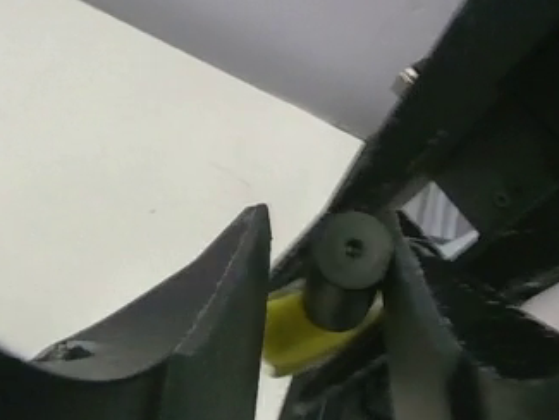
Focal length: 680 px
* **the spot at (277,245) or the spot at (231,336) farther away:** the spot at (277,245)
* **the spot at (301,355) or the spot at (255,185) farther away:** the spot at (255,185)
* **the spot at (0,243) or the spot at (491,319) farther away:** the spot at (0,243)
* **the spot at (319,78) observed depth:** 0.837m
